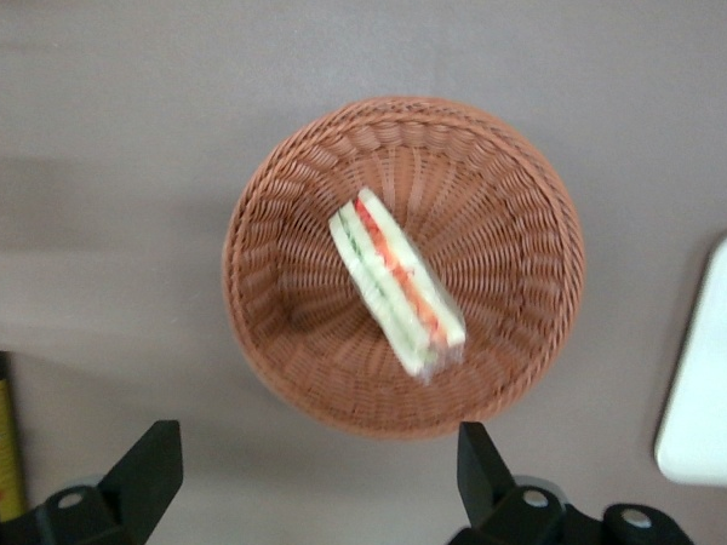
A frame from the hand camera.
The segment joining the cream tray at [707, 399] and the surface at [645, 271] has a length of 15.4 centimeters.
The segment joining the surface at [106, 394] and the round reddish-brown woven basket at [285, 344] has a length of 20.8 centimeters.
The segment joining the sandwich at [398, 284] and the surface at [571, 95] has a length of 22.0 centimeters.
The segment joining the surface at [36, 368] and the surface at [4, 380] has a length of 3.1 centimeters.
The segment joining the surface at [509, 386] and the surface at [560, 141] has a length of 21.7 centimeters.
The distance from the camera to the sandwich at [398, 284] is 34.3 centimeters.
